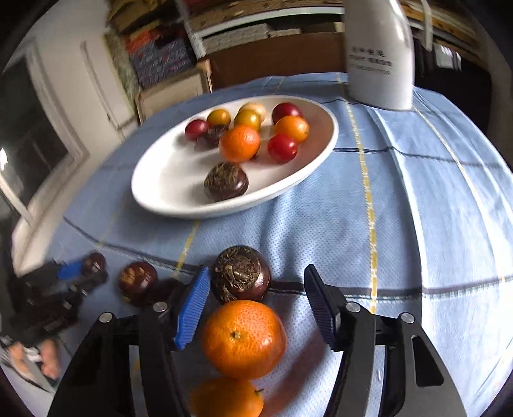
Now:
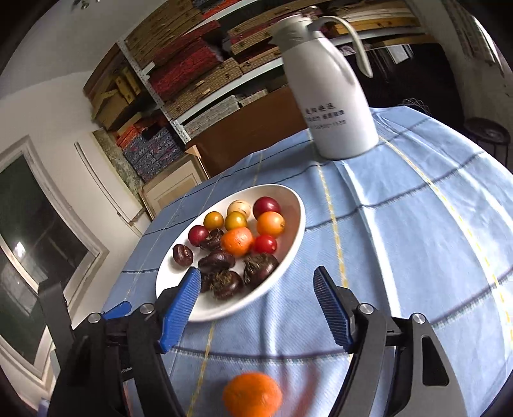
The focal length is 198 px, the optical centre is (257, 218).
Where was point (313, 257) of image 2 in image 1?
[336, 177]
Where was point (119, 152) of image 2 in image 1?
[125, 55]
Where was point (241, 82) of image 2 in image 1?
[277, 15]
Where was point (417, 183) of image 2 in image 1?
[446, 156]
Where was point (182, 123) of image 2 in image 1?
[201, 37]
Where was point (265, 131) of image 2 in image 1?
[286, 66]
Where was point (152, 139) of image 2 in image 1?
[164, 48]
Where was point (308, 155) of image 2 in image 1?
[335, 91]
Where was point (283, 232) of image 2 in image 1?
[305, 141]
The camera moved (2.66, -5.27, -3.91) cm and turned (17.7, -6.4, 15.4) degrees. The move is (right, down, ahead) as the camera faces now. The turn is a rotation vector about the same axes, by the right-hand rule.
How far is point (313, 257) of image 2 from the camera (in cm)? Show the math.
In image 1: (336, 177)
Lens distortion: too large to triangulate
Estimated depth ≈ 21.9 cm
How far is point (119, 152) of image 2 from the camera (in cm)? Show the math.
In image 1: (125, 55)
Lens distortion: too large to triangulate
Estimated depth ≈ 130.8 cm
